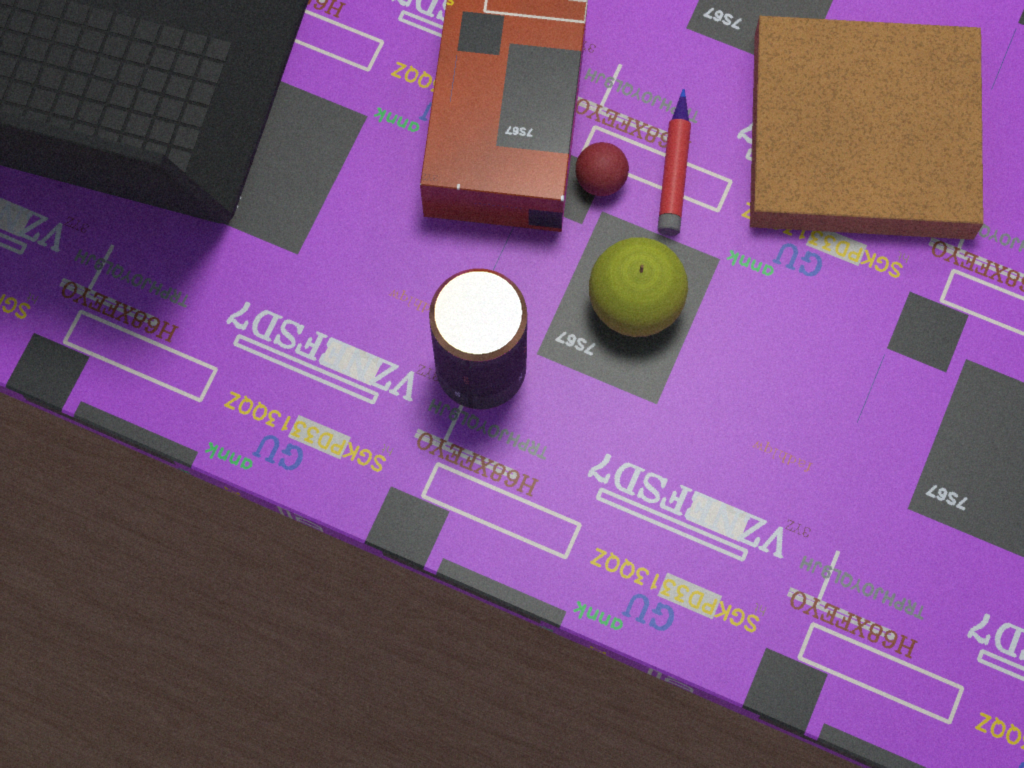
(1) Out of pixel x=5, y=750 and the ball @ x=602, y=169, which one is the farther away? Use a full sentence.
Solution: When pixel x=5, y=750 and the ball @ x=602, y=169 are compared by camera distance, the farther is pixel x=5, y=750.
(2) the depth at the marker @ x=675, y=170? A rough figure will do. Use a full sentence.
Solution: Judging by eye, the marker @ x=675, y=170 is 1.5 m from the camera.
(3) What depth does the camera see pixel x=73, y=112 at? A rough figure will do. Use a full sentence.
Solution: The range from the camera to pixel x=73, y=112 is 1.5 m.
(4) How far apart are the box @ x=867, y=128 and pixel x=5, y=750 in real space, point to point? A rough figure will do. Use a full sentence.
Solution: The distance separating the box @ x=867, y=128 and pixel x=5, y=750 is roughly 1.3 m.
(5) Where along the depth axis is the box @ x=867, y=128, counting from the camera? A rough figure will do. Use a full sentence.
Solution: In this image, the depth of the box @ x=867, y=128 is roughly 1.4 m.
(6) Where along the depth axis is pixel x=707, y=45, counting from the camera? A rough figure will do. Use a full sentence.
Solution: The depth of pixel x=707, y=45 is 1.5 m.
